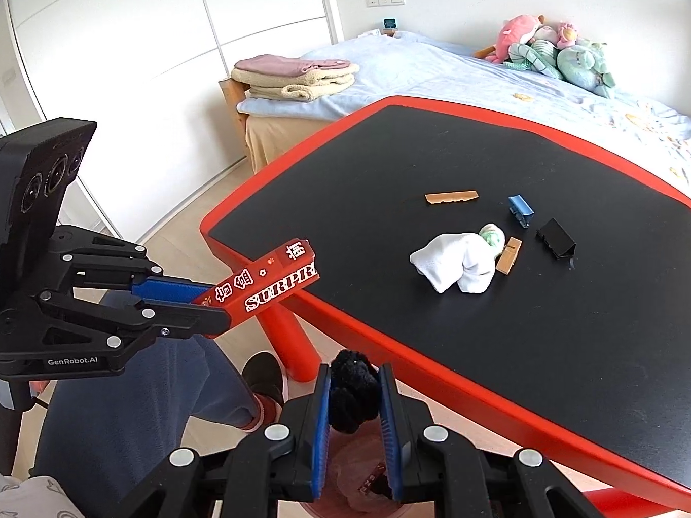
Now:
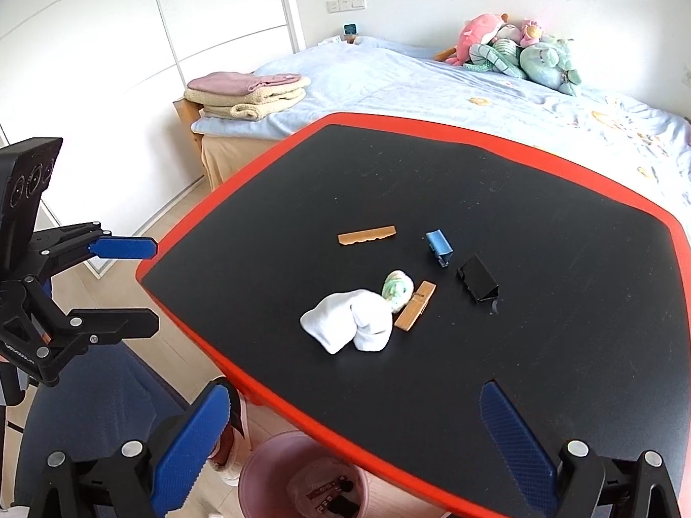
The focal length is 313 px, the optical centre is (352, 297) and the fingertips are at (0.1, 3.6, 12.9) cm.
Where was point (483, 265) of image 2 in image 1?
[561, 227]
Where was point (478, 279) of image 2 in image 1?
[557, 239]
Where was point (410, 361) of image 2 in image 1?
[507, 303]
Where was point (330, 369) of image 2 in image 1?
[433, 310]
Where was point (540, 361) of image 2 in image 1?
[612, 312]
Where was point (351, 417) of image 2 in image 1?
[461, 353]
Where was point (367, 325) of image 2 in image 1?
[475, 265]
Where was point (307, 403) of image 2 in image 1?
[416, 341]
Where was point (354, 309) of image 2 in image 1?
[468, 246]
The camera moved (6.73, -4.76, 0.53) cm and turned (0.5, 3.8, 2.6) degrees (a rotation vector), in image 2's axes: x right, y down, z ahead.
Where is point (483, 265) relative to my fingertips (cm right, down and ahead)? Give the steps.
Same point in image 1: (561, 227)
Lens distortion: too large to triangulate
Estimated depth ≈ 26.2 cm
Right of the camera ≈ 11.7 cm
Down from the camera ≈ -2.9 cm
Offset = (right, down, depth) - fingertips = (11.7, -2.9, 26.2) - (0.1, 3.6, 12.9) = (11.6, -6.5, 13.3) cm
Would the fingertips close on that exact spot? no
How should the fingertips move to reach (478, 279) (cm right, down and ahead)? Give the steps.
Same point in image 1: (557, 239)
Lens distortion: too large to triangulate
Estimated depth ≈ 26.2 cm
Right of the camera ≈ 11.1 cm
Down from the camera ≈ -1.6 cm
Offset = (right, down, depth) - fingertips = (11.1, -1.6, 26.2) - (0.1, 3.6, 12.9) = (11.0, -5.2, 13.3) cm
Would the fingertips close on that exact spot? no
